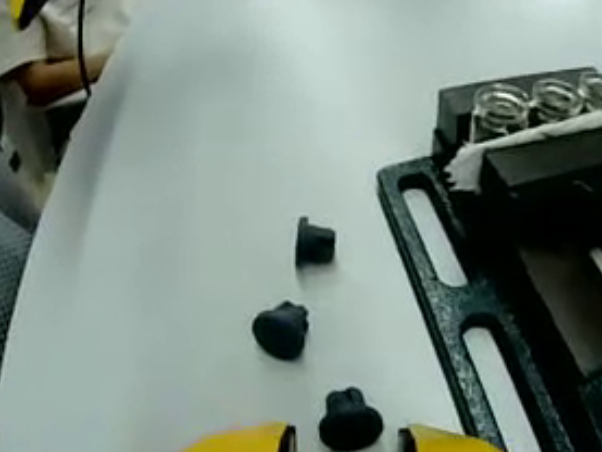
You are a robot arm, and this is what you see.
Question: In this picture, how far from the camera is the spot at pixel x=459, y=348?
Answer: 138mm

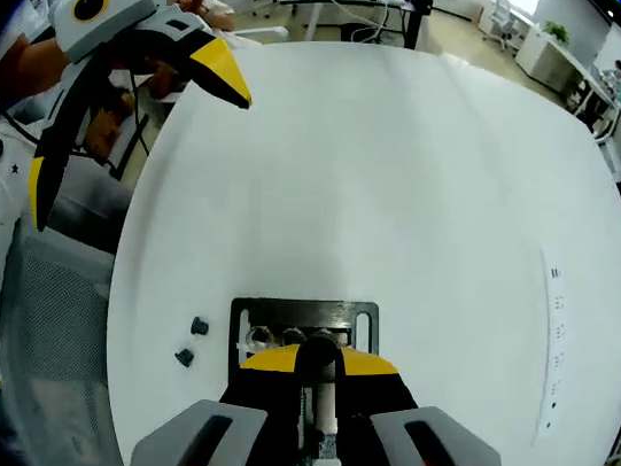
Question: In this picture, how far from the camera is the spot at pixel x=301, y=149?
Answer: 286mm

